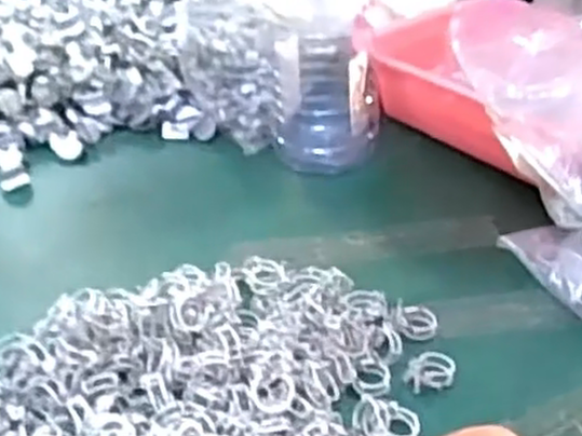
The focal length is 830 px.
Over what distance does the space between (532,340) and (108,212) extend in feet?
1.291

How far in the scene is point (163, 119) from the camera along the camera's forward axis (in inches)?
32.95

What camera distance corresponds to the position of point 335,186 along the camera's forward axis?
798 millimetres

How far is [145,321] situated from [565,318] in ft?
0.929

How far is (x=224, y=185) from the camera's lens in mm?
776

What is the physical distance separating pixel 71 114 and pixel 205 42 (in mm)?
150

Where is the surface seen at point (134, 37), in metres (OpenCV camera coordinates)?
(-0.158, -0.185, 0.885)

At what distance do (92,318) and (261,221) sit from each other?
0.290 metres

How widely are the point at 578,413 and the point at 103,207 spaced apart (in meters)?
0.450

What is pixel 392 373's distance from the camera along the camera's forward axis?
1.714 feet

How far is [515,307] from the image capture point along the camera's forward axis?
558 mm

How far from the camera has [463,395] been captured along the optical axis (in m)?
0.503

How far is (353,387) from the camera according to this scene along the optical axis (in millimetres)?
511

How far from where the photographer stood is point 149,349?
0.529 metres

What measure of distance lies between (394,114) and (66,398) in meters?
0.425

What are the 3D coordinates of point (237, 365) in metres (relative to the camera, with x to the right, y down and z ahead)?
(-0.031, 0.089, 0.502)

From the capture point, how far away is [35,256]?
2.299 feet

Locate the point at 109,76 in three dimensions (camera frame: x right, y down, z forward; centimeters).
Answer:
(-17.5, -13.9, 85.0)
